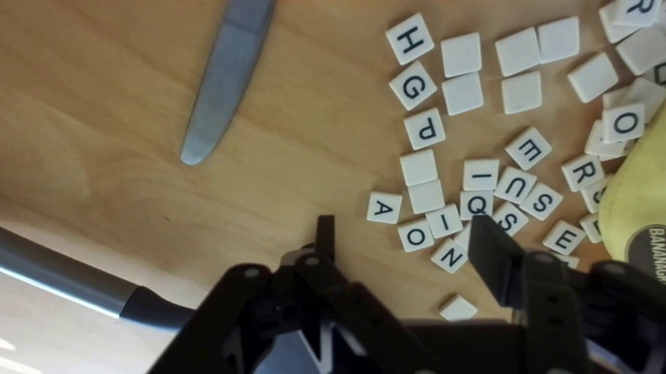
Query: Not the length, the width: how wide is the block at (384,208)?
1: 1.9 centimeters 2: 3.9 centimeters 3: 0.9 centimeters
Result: 1
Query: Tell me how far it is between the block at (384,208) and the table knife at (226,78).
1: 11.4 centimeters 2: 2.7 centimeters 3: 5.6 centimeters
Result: 1
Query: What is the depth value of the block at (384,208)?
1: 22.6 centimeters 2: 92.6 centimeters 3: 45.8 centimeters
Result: 1
